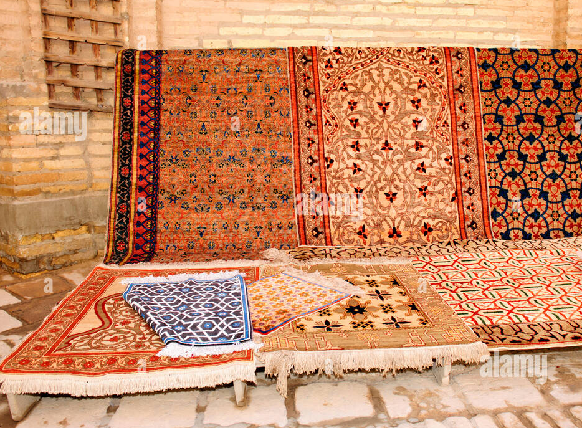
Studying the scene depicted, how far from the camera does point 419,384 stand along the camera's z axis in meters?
2.59

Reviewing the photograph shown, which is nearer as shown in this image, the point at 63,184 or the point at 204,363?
the point at 204,363

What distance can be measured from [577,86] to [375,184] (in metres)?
1.75

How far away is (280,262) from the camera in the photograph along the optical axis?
11.2ft

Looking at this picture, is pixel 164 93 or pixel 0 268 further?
pixel 0 268

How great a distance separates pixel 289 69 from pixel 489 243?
190 centimetres

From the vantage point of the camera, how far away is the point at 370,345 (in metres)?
2.38

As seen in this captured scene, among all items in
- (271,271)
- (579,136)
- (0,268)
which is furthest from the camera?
(0,268)

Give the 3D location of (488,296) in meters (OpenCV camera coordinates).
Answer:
(1.09, 0.46, 2.88)

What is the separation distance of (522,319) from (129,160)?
2695mm

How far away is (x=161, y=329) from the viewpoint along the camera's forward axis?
2.44m

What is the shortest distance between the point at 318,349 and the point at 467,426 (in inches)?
28.0

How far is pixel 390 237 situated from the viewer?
12.2ft

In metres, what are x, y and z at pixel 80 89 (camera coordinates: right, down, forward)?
(-1.80, -1.06, 4.80)

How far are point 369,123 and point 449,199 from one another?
79cm

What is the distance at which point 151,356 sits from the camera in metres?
2.32

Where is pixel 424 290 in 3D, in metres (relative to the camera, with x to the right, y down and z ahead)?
(0.74, 0.42, 2.94)

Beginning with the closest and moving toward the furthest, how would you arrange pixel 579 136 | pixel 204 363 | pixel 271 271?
pixel 204 363 < pixel 271 271 < pixel 579 136

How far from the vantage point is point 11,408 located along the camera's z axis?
2.33m

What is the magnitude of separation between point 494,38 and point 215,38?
286 cm

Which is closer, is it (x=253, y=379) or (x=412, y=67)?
(x=253, y=379)

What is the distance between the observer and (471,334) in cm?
245

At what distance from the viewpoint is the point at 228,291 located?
287cm
